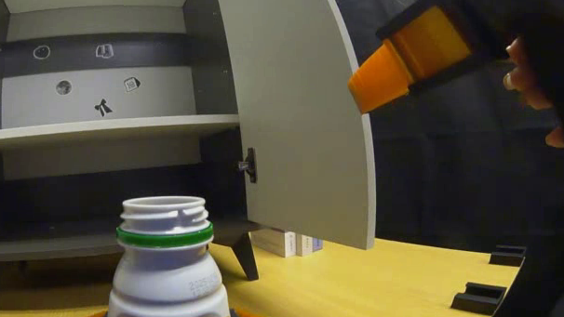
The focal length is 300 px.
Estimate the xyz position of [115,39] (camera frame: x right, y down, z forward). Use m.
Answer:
(-0.400, -0.369, 0.633)

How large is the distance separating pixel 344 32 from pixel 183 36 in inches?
23.07

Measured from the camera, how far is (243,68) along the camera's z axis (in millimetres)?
485

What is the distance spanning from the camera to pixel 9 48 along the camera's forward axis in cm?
46.6

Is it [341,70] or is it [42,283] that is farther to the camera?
[42,283]

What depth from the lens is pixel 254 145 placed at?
486 mm

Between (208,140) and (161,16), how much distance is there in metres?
0.45

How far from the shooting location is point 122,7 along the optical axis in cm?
64.7

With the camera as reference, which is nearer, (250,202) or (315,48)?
(315,48)

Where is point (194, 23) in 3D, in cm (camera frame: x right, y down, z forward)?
(-19.6, -40.1, 68.0)

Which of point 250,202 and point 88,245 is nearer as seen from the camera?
point 88,245

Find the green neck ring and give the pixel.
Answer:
(165, 239)

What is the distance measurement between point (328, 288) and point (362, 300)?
0.255 ft

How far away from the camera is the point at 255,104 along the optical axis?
472mm

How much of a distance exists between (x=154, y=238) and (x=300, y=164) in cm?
31.8

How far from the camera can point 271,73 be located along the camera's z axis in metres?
0.43

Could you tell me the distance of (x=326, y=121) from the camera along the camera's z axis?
356 millimetres

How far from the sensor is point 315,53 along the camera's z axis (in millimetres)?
349
